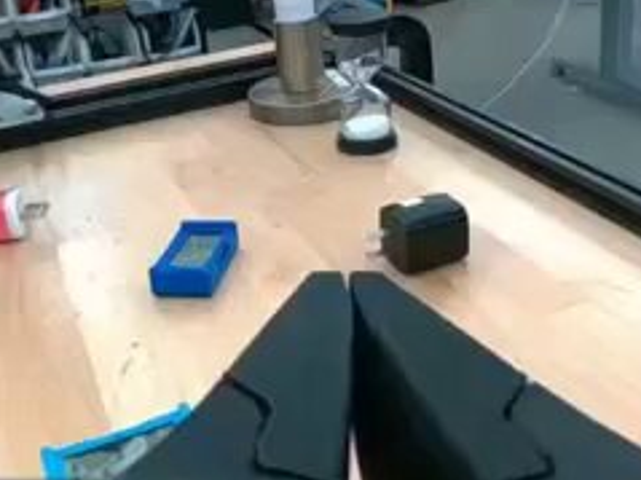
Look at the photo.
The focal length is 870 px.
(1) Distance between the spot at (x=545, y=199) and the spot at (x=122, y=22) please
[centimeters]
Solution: ~209.5 cm.
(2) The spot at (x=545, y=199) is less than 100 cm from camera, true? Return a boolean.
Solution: True
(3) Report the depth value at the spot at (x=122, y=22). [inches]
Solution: ~95.3 in.
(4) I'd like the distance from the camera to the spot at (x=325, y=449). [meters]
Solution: ~0.065 m.
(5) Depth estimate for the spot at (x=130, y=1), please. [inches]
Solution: ~92.2 in.
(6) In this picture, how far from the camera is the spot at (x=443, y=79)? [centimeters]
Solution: ~362.8 cm.
